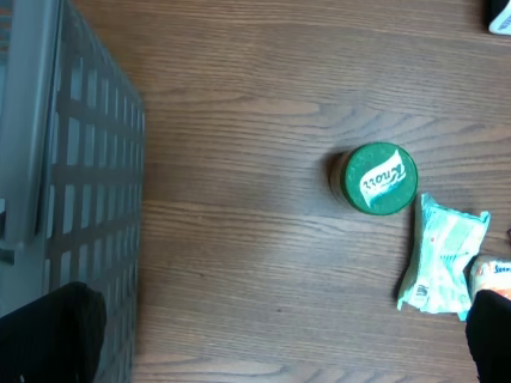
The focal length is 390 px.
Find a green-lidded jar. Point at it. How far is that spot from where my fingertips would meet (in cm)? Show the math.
Where the fingertips would meet: pixel (277, 306), depth ≈ 9.5 cm
Green-lidded jar: pixel (373, 177), depth ≈ 33.5 cm
Forward = object depth - fingertip depth = 33.5 - 9.5 = 24.0 cm
Right of the fingertips ≈ 8.1 cm
Down from the fingertips ≈ -2.6 cm
Straight-line distance = sqrt(forward^2 + right^2 + down^2) = sqrt(24.0^2 + 8.1^2 + (-2.6)^2) = 25.5 cm
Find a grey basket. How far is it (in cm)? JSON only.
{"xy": [20, 111], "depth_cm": 14.9}
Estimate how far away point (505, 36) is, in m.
0.437
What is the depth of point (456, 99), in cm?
43.2
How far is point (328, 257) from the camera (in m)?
0.421
